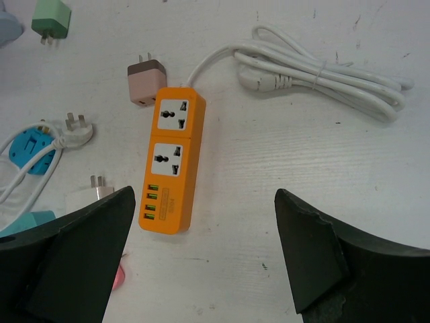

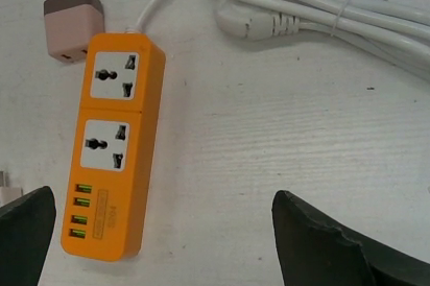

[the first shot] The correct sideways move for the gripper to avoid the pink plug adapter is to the right.
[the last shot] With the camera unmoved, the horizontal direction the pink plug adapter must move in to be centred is right.
